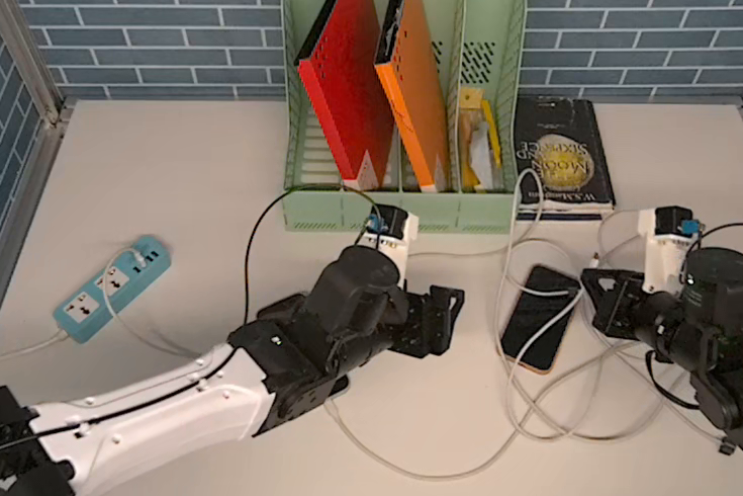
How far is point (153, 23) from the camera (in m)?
1.154
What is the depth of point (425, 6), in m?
1.067
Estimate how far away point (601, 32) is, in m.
1.169
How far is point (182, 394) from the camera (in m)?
0.531
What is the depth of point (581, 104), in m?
1.204
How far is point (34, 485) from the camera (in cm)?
42.4
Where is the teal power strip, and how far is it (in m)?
(84, 311), 0.955 m
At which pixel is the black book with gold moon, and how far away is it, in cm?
(557, 140), 115.2 cm
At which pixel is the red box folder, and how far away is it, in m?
(343, 72), 0.860 m
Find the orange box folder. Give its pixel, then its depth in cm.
(406, 64), 91.1 cm
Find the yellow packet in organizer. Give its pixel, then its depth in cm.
(479, 145), 111.9 cm
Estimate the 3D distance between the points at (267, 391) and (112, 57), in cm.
79.9
